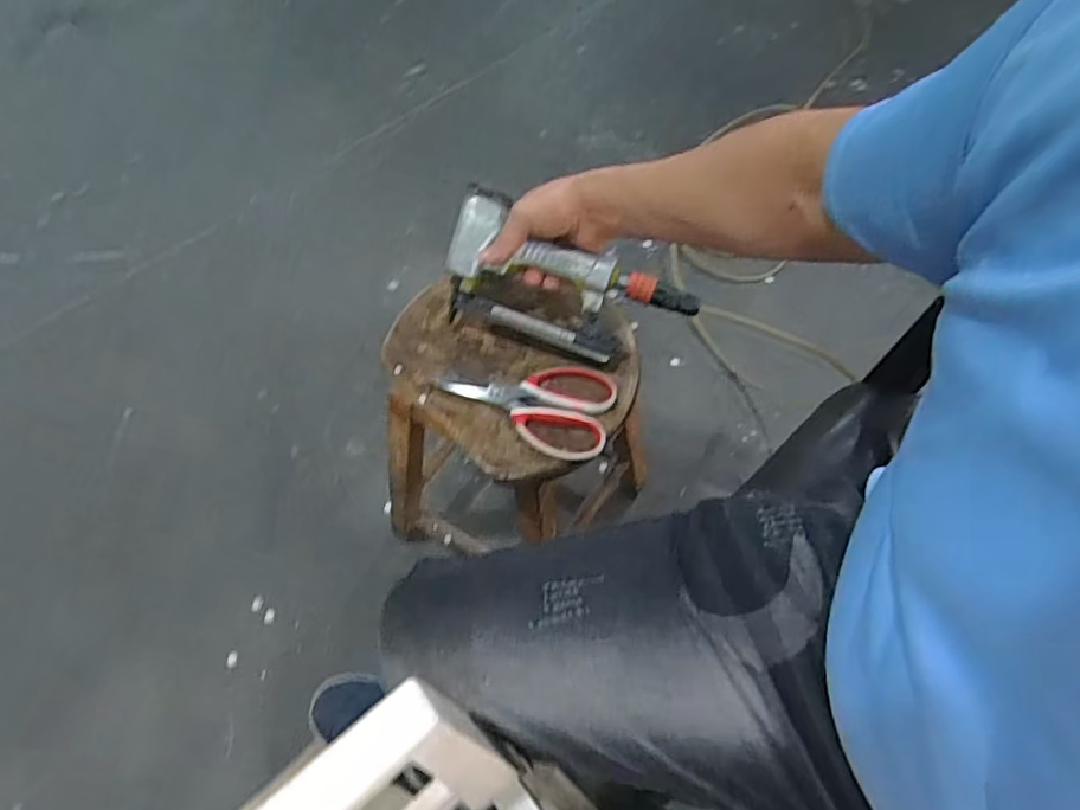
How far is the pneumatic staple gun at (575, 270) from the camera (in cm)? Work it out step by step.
Opposite edges: (467, 189), (698, 313)
True size across the line of sight ≈ 26.9 cm
Size in pixels = sqrt((698 - 467)^2 + (313 - 189)^2) = 262 px
Focal length ≈ 670 px
Distance from the camera = focal length * true size / size in pixels = 670 * 26.9 / 262 = 68.8 cm
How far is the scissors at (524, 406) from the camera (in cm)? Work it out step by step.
Opposite edges: (435, 384), (603, 424)
True size across the line of sight ≈ 17.4 cm
Size in pixels = sqrt((603 - 435)^2 + (424 - 384)^2) = 173 px
Distance from the camera = focal length * true size / size in pixels = 670 * 17.4 / 173 = 67.4 cm
